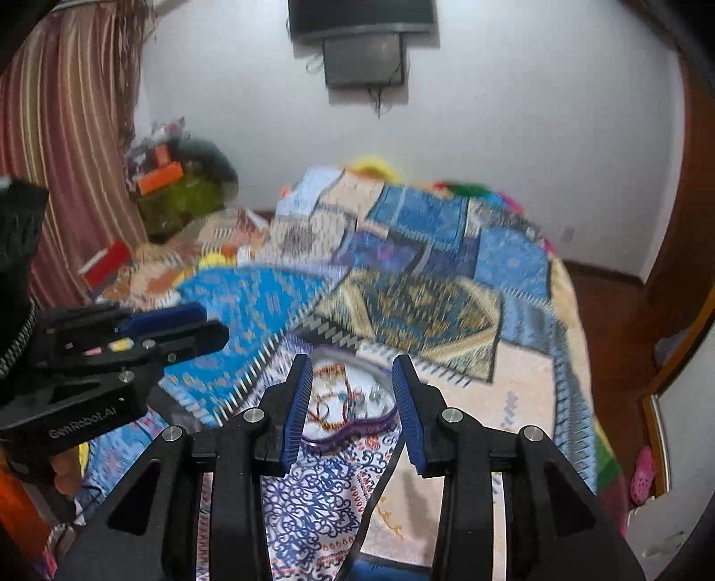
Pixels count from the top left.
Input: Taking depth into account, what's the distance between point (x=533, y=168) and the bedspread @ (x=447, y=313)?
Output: 1343 millimeters
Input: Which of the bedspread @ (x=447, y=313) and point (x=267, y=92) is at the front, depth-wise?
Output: the bedspread @ (x=447, y=313)
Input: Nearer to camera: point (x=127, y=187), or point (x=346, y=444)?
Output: point (x=346, y=444)
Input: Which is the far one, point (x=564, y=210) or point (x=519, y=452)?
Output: point (x=564, y=210)
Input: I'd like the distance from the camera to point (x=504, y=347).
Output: 314 millimeters
